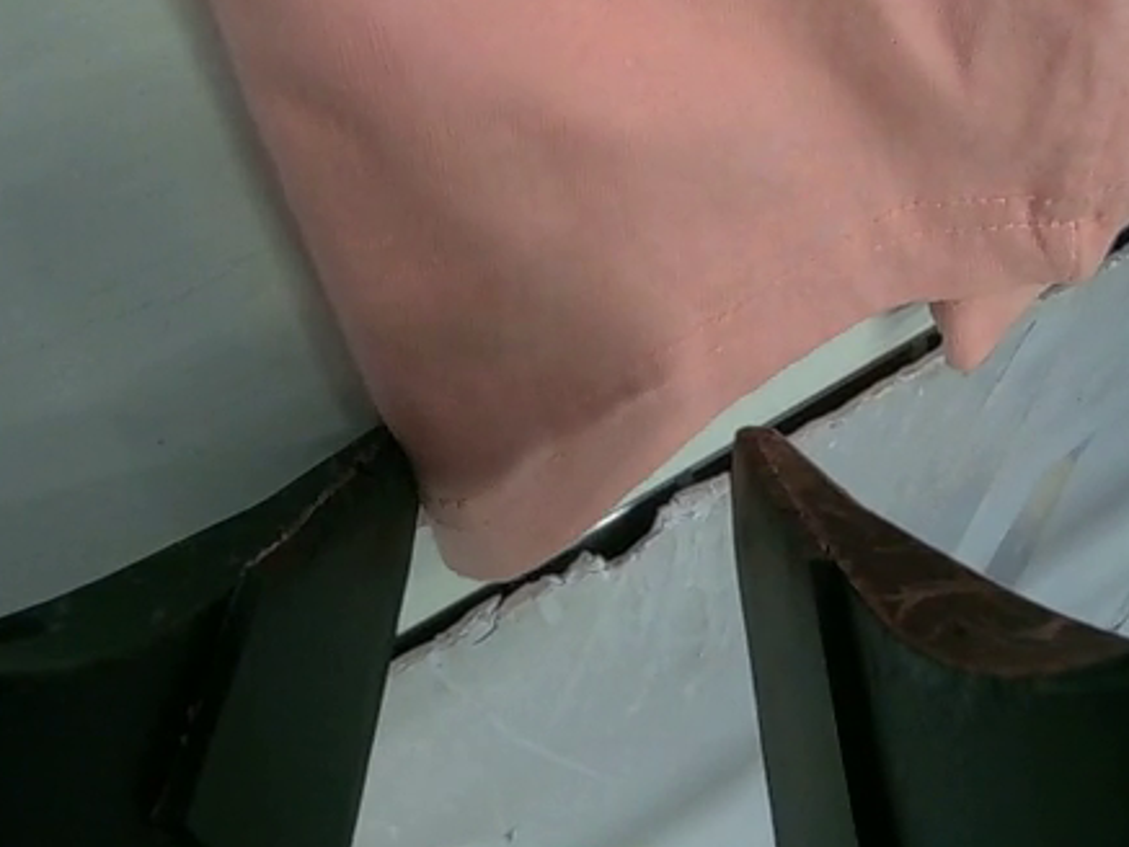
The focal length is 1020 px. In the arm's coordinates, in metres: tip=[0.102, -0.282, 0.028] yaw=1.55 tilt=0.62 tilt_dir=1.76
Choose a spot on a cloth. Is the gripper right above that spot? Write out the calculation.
Cloth: at (678, 40)
Where the gripper would land: (542, 418)
Gap right in the picture ≈ 0.023 m
Gap up in the picture ≈ 0.054 m
Picture right, in the arm's axes = (cos(yaw), sin(yaw)) = (cos(1.55), sin(1.55)) = (0.021, 1.000)
Picture up, in the arm's axes = (-sin(yaw), cos(yaw)) = (-1.000, 0.021)
Move = gap right × picture right + gap up × picture up = 0.023 × (0.021, 1.000) + 0.054 × (-1.000, 0.021) = (-0.054, 0.024) m
Target = tip + move = (0.102, -0.282) + (-0.054, 0.024) = (0.048, -0.258) m
Length of the move = √((-0.054)² + 0.024²) = 0.059 m
Lined up (within 0.02 m)? 0.059 ≥ 0.02, so no
